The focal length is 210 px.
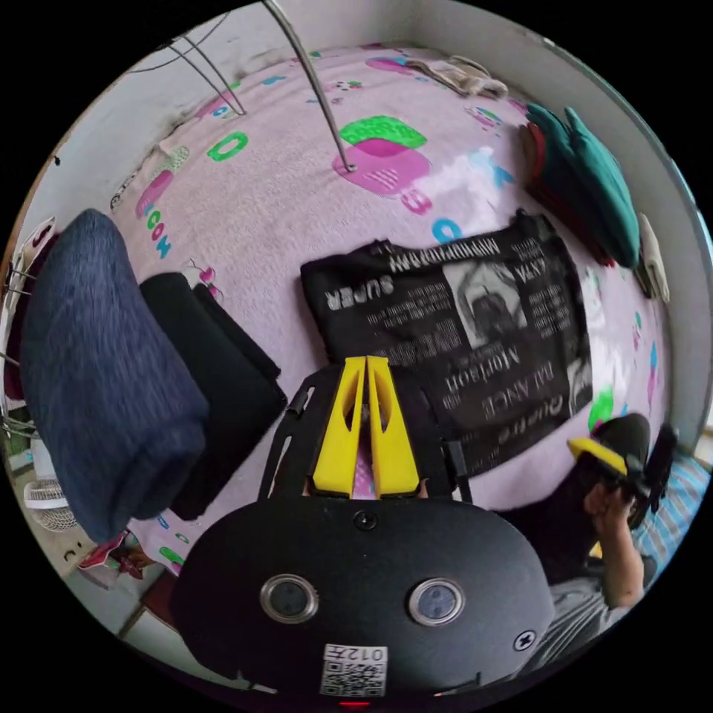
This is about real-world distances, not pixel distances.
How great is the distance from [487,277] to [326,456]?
28.9 centimetres

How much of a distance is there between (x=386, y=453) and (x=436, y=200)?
343 millimetres

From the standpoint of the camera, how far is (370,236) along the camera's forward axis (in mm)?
253

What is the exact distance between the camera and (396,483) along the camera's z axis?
62 millimetres

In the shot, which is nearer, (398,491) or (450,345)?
(398,491)

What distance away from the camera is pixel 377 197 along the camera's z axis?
0.248 m

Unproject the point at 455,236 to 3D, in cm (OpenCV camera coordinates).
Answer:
(13.8, -18.0, 24.8)

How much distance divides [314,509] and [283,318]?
25.2 centimetres

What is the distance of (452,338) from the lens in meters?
0.242

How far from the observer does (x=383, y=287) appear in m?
0.241

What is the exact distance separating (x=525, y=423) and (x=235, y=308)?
0.459 metres

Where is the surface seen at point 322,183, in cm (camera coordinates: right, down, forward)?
(-5.5, -27.5, 25.0)

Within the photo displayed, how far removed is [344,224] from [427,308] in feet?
0.529

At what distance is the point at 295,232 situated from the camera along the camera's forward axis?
0.256m

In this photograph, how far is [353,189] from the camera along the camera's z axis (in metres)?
0.248

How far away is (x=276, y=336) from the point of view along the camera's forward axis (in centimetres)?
26.6

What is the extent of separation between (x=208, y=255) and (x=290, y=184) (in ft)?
0.572

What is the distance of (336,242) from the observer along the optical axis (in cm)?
25.5

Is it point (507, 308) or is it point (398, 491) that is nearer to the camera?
point (398, 491)

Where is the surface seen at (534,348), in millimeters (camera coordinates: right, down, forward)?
(256, -22, 242)
